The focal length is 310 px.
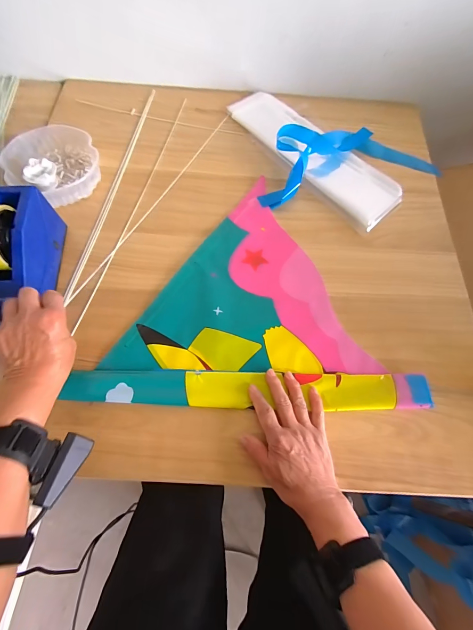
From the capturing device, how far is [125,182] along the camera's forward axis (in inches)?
22.70

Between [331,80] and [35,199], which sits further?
[331,80]

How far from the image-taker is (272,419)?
388 mm

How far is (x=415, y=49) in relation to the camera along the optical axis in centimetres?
62.3

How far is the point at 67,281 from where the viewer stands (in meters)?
0.490

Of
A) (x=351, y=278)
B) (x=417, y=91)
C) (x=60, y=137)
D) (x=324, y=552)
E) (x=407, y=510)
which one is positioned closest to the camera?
(x=324, y=552)

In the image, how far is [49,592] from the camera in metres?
0.771

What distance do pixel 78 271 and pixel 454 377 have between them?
0.599 m

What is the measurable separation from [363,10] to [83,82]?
0.590 metres

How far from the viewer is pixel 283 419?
1.300 ft

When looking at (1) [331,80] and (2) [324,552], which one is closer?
(2) [324,552]

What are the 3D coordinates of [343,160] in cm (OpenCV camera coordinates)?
(20.7, -29.8, 60.0)

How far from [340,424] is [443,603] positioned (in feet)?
2.279

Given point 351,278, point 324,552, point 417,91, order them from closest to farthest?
point 324,552, point 351,278, point 417,91

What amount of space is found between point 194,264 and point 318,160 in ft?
1.092

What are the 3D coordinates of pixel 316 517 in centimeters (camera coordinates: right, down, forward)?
(8.5, 21.5, 33.0)

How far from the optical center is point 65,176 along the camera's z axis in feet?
1.862

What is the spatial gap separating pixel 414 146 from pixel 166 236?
547 mm

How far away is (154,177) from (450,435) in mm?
636

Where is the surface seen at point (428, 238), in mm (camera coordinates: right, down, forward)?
(342, -137, 554)

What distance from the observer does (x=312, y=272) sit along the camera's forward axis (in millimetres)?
508

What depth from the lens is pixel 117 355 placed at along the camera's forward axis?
1.451 ft

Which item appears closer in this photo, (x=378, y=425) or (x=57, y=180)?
(x=378, y=425)
